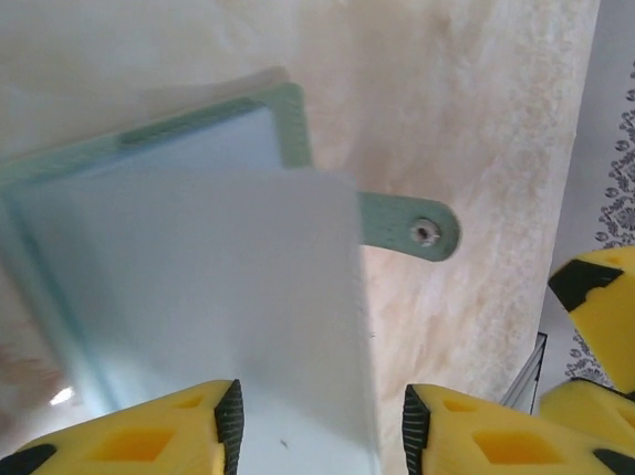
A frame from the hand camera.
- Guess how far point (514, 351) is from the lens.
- about 48.8 cm
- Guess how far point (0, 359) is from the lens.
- about 8.9 cm
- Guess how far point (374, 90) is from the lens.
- about 17.3 cm
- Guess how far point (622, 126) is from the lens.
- about 52.1 cm
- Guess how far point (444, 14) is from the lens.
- about 20.4 cm
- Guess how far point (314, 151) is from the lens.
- about 15.2 cm
